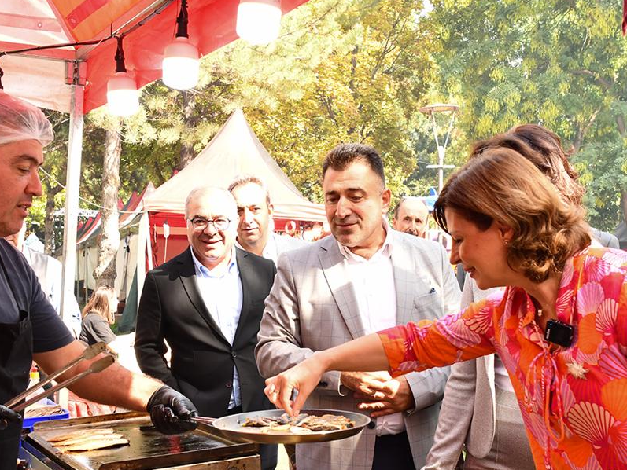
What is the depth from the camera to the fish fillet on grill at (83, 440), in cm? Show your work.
Edges: (51, 444), (123, 436)
Actual size parallel to the image plane ~ 23.9 cm
Size in the image = sqrt((123 - 51)**2 + (444 - 436)**2) = 72 px
Focal length ~ 850 px
Distance from the camera = focal length * actual size / size in the image = 850 * 23.9 / 72 = 282.2 cm
